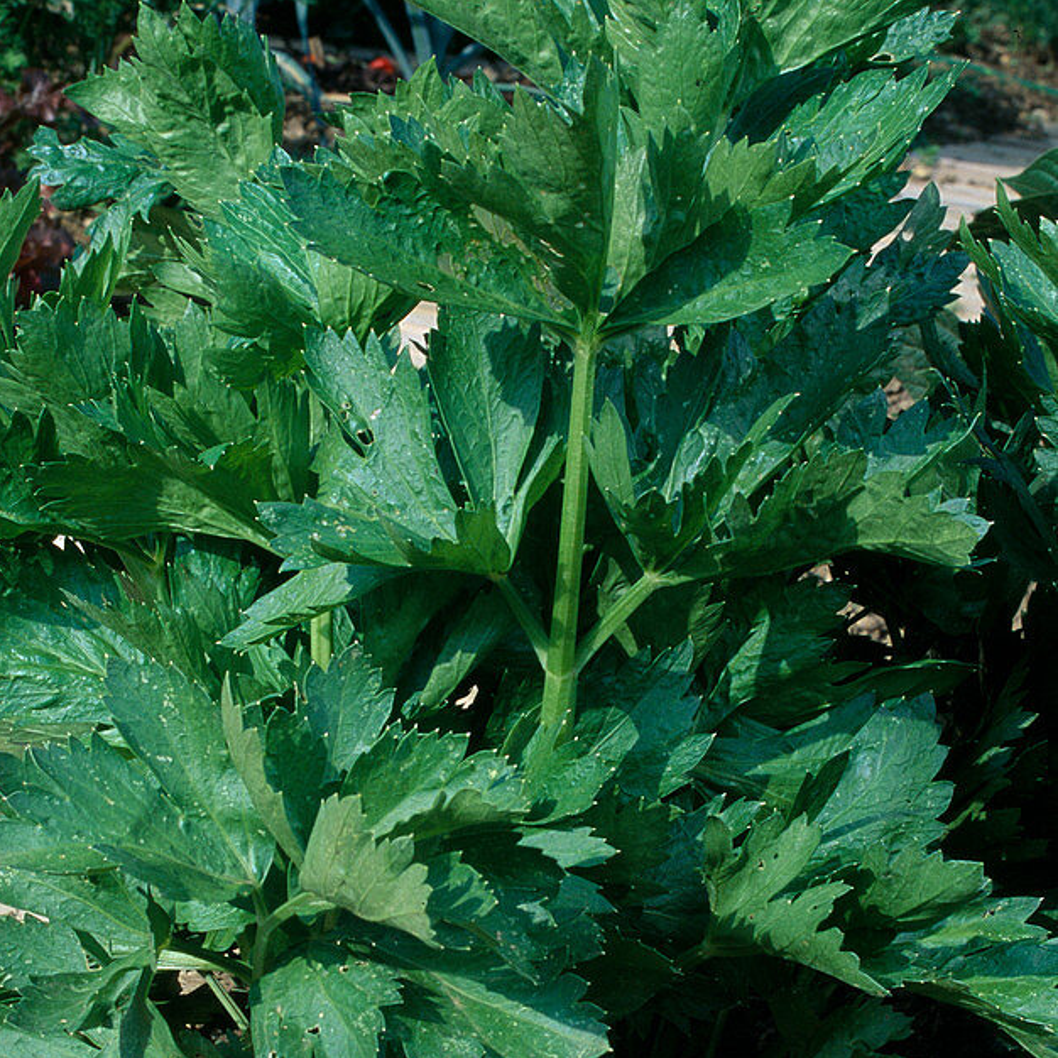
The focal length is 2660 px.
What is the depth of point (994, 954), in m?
0.888
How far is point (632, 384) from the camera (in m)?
0.905
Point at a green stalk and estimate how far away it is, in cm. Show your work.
Location: (570, 551)
Endpoints: (555, 734), (585, 328)
Size in the image = sqrt((585 - 555)**2 + (734 - 328)**2) = 407 px
Physical size ~ 12.9 cm
Depth = focal length * physical size / size in the image = 2660 * 12.9 / 407 = 84.3 cm
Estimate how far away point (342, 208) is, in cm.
81.3
